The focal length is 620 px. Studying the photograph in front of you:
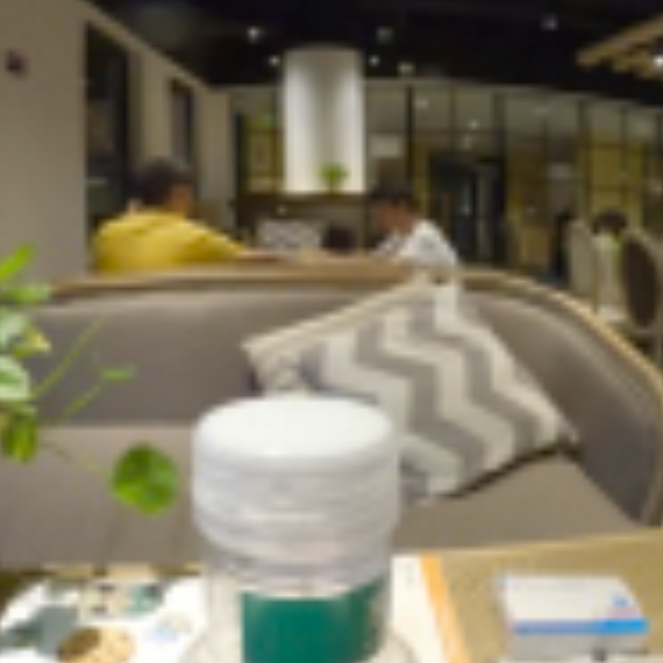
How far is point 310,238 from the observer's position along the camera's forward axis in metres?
3.827

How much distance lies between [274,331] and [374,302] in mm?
224

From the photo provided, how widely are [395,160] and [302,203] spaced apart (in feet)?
6.454

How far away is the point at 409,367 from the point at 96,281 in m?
0.749

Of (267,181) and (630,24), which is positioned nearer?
(630,24)

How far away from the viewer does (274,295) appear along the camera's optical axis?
4.432ft

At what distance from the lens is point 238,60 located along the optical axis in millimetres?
5681

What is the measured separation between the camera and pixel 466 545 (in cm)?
87.8

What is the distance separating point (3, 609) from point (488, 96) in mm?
6409

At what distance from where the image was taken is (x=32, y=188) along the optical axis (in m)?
2.603

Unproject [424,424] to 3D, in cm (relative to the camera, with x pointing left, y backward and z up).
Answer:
(-16.1, -106.6, -15.6)

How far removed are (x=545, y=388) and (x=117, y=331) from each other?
923 mm

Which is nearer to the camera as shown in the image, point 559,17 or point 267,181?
point 559,17

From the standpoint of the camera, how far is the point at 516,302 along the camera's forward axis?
4.370ft

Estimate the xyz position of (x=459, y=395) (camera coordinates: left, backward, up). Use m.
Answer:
(-0.231, -1.104, -0.110)

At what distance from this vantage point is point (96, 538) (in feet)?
2.824

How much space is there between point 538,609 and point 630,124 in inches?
269.64

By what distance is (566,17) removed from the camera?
4517 millimetres

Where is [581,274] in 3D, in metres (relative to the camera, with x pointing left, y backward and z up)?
(-1.541, -3.674, 0.412)

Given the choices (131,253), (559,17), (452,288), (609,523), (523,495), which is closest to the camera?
(609,523)

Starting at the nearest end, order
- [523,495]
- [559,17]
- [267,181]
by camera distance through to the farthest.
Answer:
[523,495]
[559,17]
[267,181]

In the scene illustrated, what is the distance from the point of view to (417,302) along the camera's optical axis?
1.268 m
